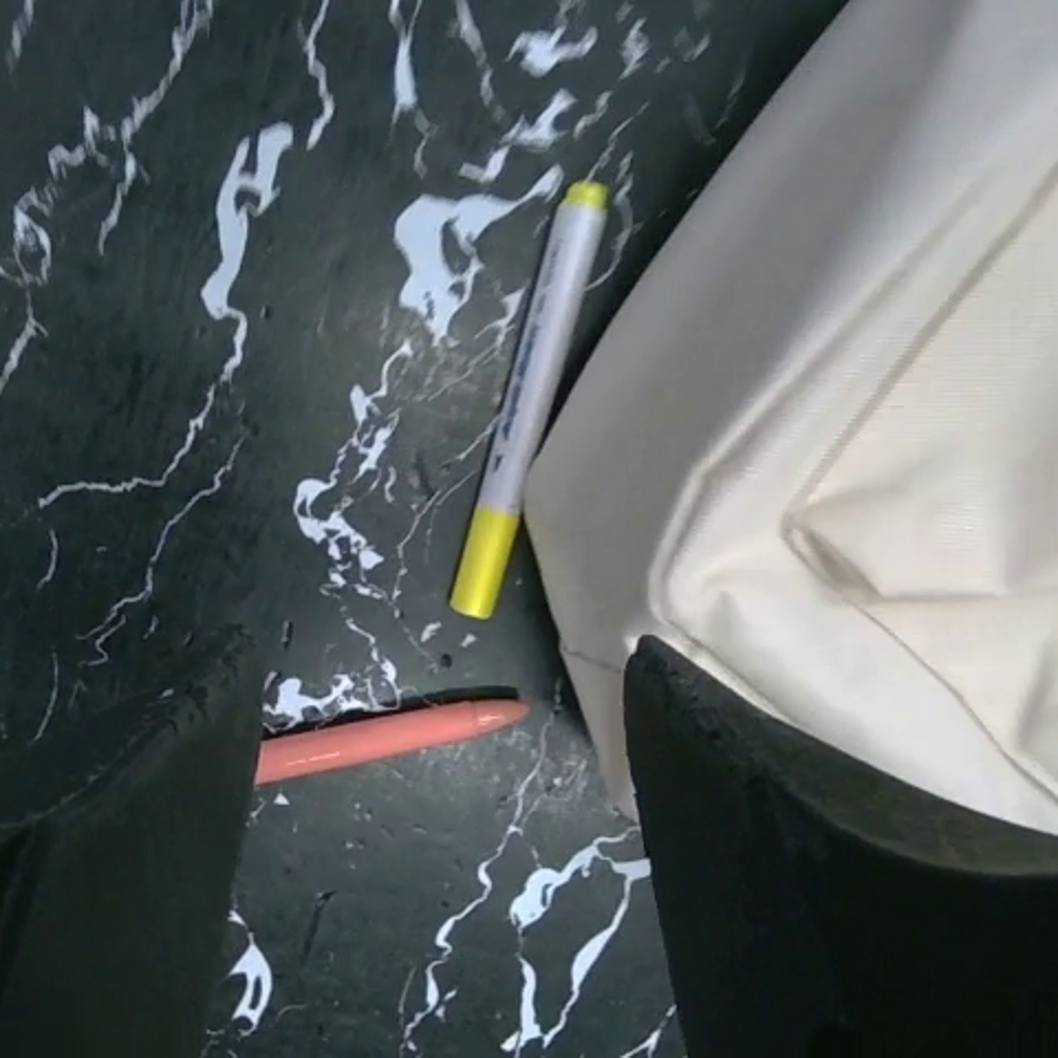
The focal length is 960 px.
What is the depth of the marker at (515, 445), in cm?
26.3
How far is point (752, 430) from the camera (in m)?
0.19
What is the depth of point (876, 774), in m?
0.09
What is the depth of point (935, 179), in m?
0.18
